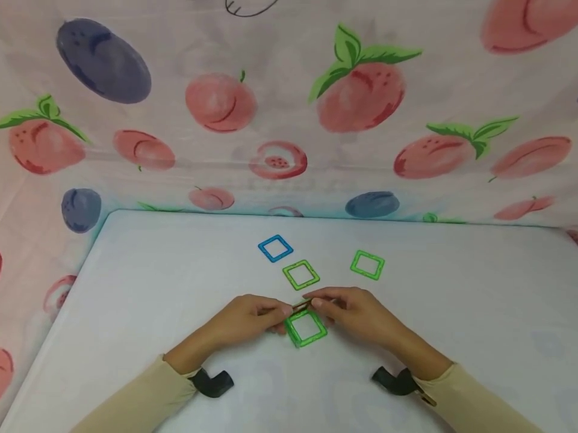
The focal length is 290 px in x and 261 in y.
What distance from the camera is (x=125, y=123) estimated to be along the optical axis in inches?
15.71

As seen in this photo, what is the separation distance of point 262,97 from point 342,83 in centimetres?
10.0

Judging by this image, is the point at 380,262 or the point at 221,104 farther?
the point at 380,262

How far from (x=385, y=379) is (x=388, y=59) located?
466 millimetres

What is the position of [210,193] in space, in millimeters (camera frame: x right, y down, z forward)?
(-157, -51, 562)

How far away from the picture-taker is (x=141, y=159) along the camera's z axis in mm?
467

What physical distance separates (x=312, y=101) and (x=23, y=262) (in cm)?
50.2

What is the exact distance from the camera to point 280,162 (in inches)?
19.08

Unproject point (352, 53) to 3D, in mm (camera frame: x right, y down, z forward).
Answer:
(69, -199, 331)

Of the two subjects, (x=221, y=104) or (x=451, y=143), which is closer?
(x=221, y=104)

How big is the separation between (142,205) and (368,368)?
552mm

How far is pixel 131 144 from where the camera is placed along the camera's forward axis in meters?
0.441

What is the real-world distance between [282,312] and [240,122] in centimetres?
32.1

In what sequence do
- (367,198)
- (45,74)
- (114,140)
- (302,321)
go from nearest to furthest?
1. (45,74)
2. (114,140)
3. (302,321)
4. (367,198)

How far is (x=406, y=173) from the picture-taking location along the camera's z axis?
0.517 meters

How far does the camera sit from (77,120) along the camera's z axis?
0.397 meters

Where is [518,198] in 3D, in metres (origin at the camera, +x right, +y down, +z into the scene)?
(0.425, -0.038, 0.604)

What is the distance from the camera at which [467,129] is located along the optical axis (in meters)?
0.431

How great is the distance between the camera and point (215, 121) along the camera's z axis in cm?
40.1

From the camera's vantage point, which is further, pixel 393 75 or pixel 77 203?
pixel 77 203

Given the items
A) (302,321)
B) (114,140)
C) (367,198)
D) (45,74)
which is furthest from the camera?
(367,198)

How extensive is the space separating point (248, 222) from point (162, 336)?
1.040 feet

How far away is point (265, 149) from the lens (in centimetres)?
45.9
